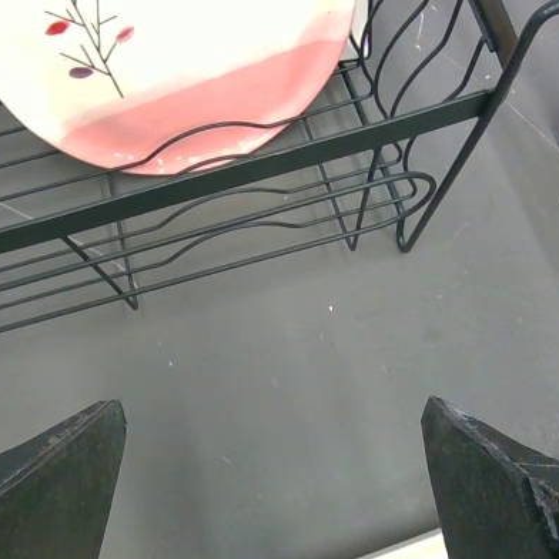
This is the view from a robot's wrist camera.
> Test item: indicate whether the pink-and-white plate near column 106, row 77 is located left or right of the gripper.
Pretty sure it's left.
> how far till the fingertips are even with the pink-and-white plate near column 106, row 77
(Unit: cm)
The pink-and-white plate near column 106, row 77: 23.9 centimetres.
